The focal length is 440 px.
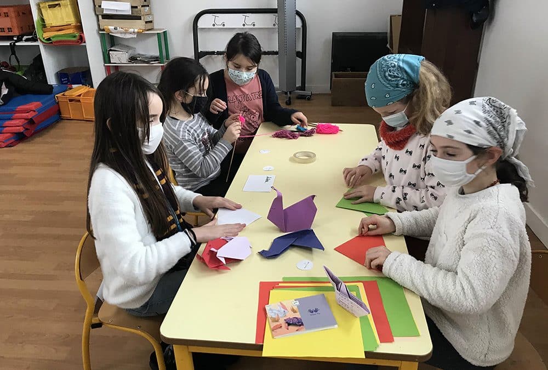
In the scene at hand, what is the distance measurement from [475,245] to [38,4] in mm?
4939

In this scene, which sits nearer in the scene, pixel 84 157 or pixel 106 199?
pixel 106 199

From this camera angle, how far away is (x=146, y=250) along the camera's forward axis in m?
1.22

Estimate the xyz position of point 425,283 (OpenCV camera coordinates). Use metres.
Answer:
(0.36, 0.23, 1.06)

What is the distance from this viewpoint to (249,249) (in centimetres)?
123

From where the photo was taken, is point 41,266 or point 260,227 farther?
point 41,266

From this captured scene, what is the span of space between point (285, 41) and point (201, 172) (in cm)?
287

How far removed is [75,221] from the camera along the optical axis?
9.14 feet

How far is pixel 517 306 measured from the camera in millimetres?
1104

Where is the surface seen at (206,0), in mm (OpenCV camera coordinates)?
(-734, -2014, 4828)

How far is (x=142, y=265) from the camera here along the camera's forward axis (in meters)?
1.20

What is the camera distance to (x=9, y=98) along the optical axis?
13.6 feet

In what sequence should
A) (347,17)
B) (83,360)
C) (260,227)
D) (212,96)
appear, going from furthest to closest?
(347,17), (212,96), (83,360), (260,227)

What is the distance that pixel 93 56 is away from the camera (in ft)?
15.6

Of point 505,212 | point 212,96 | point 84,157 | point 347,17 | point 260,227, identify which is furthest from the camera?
point 347,17

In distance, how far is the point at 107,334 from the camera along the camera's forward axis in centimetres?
190

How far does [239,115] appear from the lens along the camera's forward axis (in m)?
2.15

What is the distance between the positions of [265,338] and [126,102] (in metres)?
0.75

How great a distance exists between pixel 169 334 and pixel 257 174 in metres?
0.86

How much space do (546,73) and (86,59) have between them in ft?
15.8

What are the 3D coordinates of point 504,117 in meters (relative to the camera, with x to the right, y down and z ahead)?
(0.54, -0.16, 1.04)

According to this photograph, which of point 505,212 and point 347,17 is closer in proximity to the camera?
point 505,212

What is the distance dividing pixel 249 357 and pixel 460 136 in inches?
46.2
